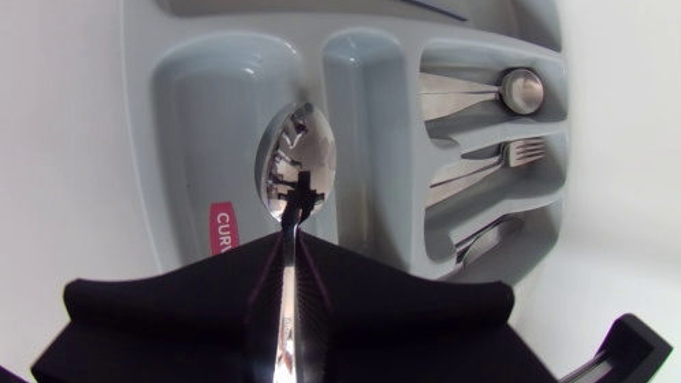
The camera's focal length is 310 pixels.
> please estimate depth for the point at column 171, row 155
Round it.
about 11 centimeters
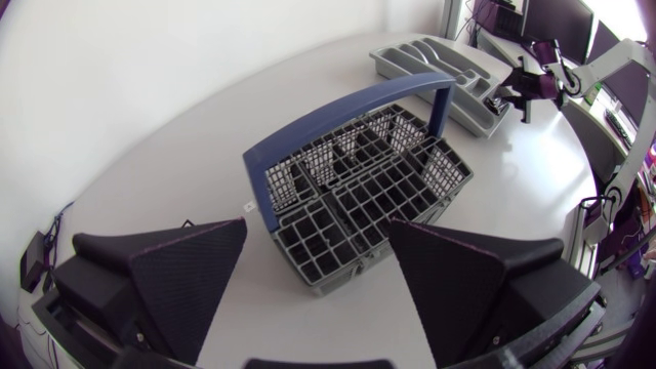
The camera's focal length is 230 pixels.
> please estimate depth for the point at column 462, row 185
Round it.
about 22 centimeters
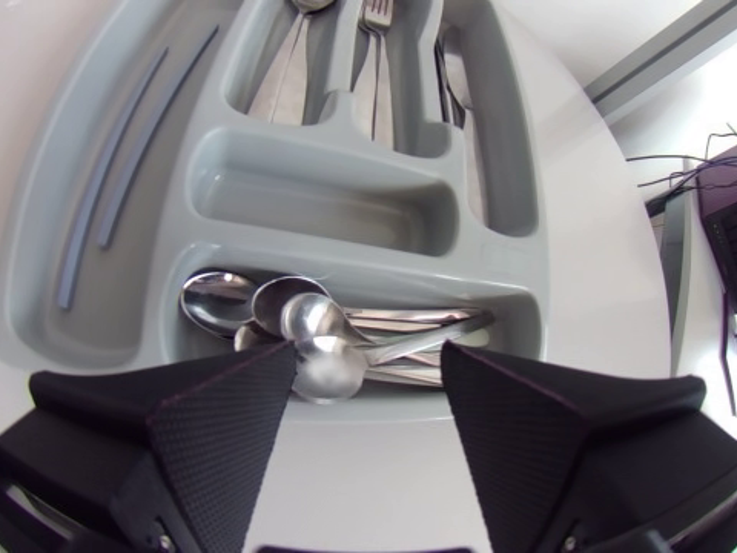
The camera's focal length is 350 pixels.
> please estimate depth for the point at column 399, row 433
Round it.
about 18 centimeters
